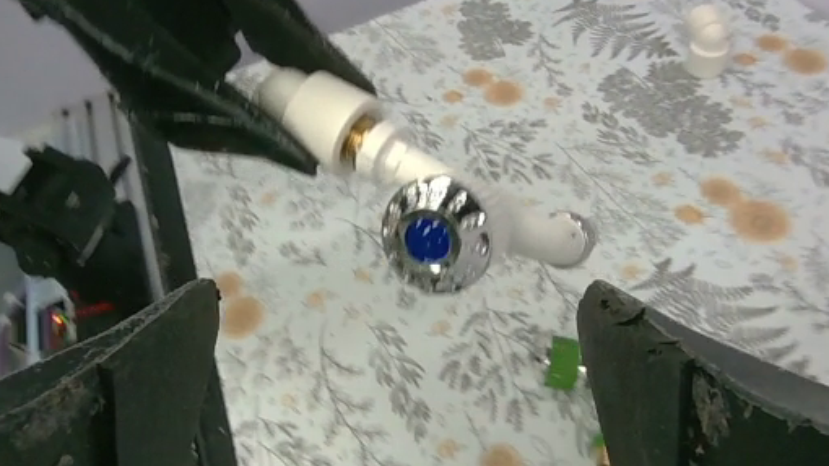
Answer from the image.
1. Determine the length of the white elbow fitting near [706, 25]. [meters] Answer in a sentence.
Tip to tip, the white elbow fitting near [706, 25] measures about 0.071 m.
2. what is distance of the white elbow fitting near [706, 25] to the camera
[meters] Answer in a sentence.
As far as I can tell, the white elbow fitting near [706, 25] is 0.619 m from the camera.
